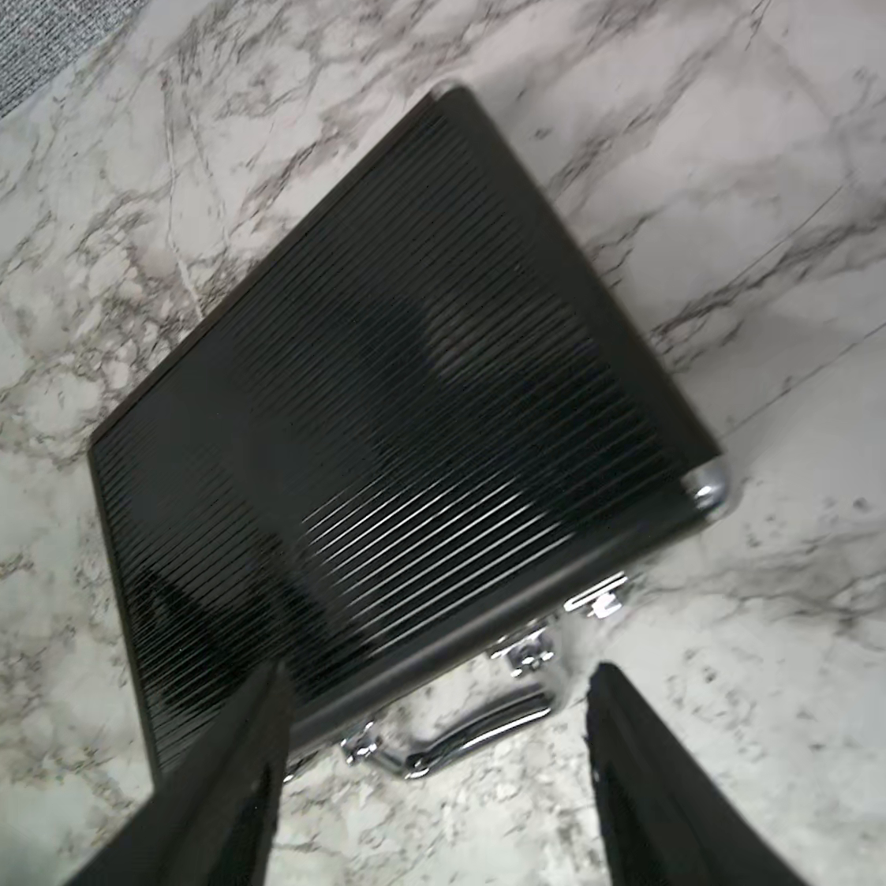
Query: Measure how far the curved chrome handle is from the gripper's fingertips. Reply in plain English.
Result: The curved chrome handle is 16.4 centimeters away.
